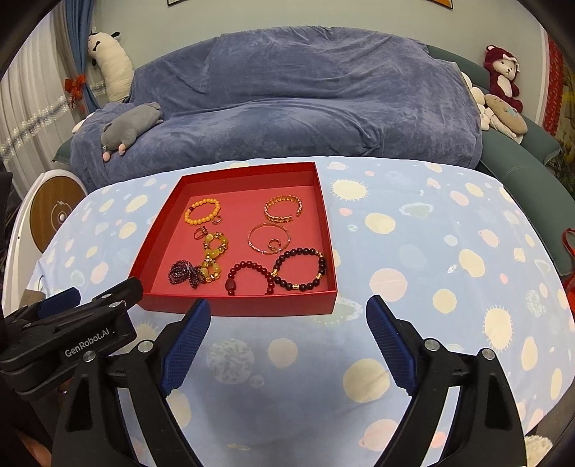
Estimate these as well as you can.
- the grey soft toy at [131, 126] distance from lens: 84.2 cm
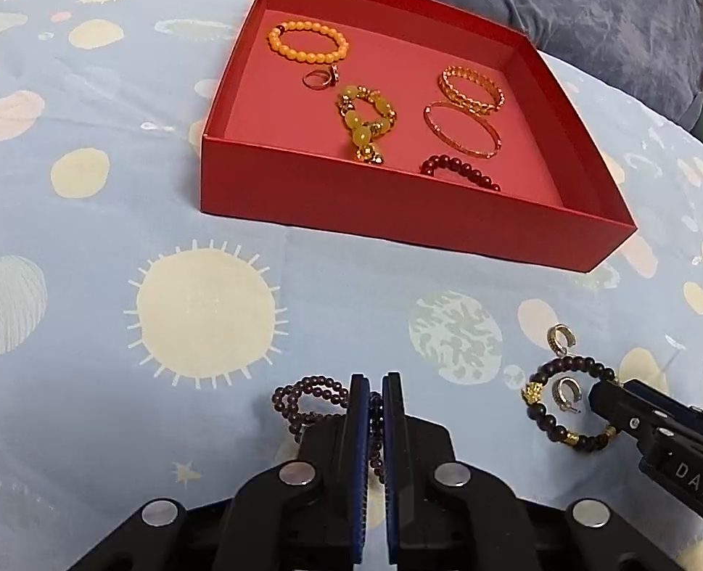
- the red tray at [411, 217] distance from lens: 21.4 cm
